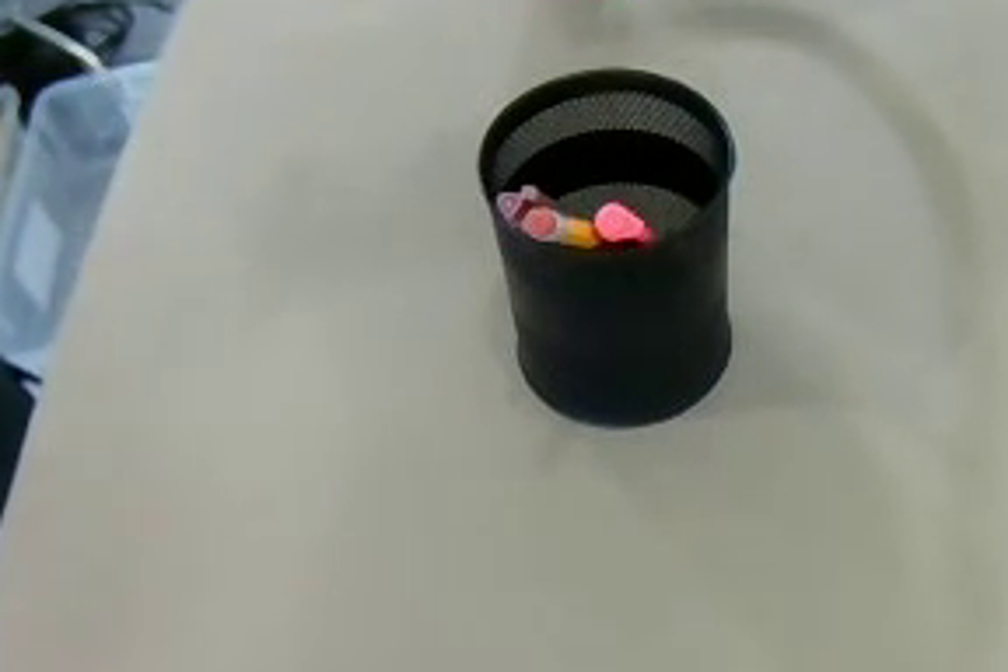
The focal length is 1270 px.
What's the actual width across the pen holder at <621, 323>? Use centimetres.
Approximately 7.2 centimetres.

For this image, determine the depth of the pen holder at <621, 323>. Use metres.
Roughly 0.409 metres.

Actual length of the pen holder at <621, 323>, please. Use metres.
That's around 0.125 metres.

